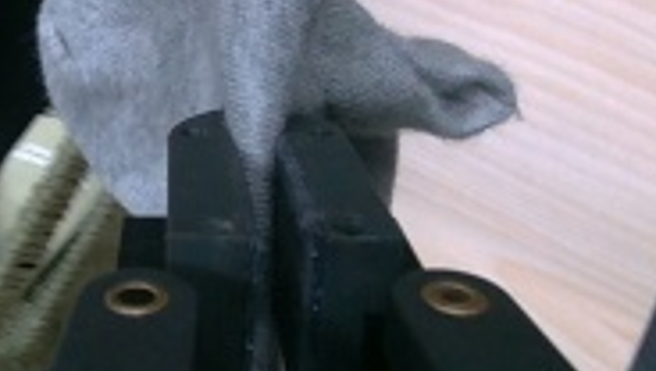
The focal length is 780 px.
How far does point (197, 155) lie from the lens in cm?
9.3

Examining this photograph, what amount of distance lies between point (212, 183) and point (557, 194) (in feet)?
0.87

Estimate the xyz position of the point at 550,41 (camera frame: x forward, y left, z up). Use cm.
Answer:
(34.4, -9.1, 6.1)

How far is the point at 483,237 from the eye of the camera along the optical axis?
0.33 meters

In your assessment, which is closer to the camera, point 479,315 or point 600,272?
point 479,315

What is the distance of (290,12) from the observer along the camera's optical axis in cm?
9.5

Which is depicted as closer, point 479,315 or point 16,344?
point 479,315

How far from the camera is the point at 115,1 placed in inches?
5.38

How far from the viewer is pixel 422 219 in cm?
32.6

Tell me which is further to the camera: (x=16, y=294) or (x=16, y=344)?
(x=16, y=344)

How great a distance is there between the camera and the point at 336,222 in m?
0.08

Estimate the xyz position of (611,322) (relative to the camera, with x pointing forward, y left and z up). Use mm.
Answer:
(324, -105, -51)

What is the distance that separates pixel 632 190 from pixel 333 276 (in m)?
0.28

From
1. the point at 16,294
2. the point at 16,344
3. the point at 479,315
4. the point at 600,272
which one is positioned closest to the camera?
the point at 479,315

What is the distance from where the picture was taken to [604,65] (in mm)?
343

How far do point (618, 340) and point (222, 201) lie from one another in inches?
10.73

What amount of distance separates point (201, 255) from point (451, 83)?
2.29 inches

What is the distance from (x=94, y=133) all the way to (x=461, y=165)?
20.6 cm

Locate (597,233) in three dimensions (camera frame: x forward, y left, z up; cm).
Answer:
(33.0, -10.2, -1.8)

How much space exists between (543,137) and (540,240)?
0.139 ft

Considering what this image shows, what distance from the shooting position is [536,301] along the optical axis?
12.73 inches

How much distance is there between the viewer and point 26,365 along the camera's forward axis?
0.792 ft

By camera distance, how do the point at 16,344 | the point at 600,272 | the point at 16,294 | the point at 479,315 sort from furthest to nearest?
the point at 600,272
the point at 16,344
the point at 16,294
the point at 479,315
